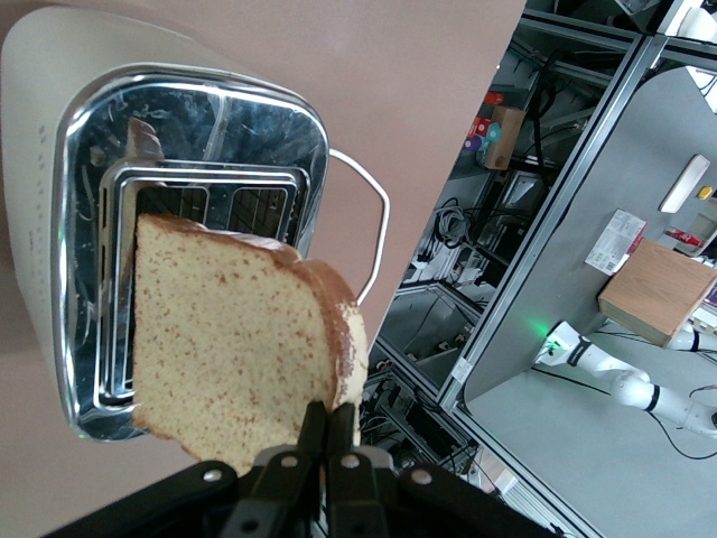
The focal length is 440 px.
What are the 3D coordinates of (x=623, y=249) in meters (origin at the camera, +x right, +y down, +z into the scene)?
(0.898, -0.074, 1.475)

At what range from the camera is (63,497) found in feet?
1.733

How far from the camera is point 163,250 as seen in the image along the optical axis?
0.215 metres

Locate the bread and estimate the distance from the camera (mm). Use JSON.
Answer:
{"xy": [236, 336], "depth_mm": 186}

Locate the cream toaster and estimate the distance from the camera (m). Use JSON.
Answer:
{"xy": [201, 135], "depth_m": 0.216}

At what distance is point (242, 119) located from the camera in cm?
22.6

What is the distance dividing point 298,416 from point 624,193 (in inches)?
62.71

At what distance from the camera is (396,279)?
30.26 inches

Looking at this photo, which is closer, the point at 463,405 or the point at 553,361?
the point at 463,405

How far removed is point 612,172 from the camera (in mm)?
1252

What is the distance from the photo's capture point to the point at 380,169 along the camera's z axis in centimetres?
59.4

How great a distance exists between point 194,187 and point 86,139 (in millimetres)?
54

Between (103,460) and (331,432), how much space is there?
0.545 metres

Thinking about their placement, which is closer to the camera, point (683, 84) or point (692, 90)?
point (683, 84)

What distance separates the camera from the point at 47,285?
22.5cm

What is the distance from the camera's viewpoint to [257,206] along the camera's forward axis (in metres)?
0.294

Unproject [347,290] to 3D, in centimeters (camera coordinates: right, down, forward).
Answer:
(-0.5, 0.8, 16.4)

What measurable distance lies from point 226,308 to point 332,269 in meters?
0.054

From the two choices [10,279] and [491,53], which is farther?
[491,53]
